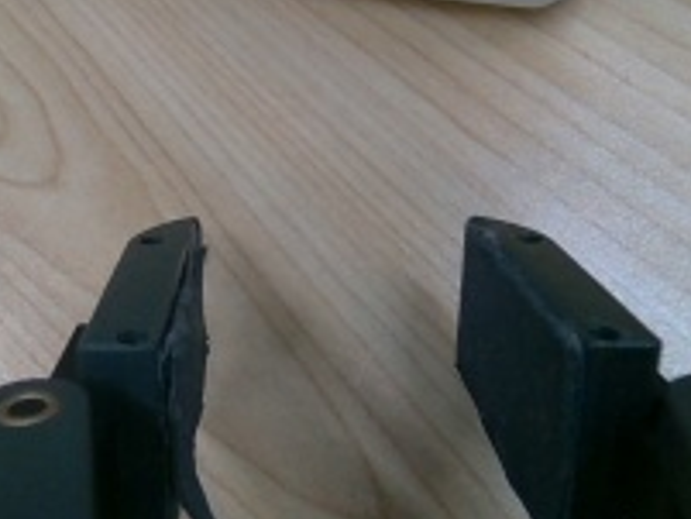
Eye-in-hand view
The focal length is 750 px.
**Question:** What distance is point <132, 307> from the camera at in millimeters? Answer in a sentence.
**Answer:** The distance between the camera and point <132, 307> comes out to 75 mm.

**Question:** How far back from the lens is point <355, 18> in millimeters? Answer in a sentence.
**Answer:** Point <355, 18> has a depth from the camera of 135 mm.

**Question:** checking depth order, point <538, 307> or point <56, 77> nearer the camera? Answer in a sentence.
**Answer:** In the comparison between point <538, 307> and point <56, 77>, the closer to the camera is point <538, 307>.

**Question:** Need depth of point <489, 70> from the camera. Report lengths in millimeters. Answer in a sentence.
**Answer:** In camera coordinates, point <489, 70> has a depth of 131 mm.

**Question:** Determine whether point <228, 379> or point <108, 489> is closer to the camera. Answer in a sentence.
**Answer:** Comparing point <228, 379> with point <108, 489>, the nearer to the camera is point <108, 489>.

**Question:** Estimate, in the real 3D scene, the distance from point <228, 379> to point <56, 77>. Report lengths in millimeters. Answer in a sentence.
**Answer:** A string stretched from point <228, 379> to point <56, 77> would measure 65 mm.

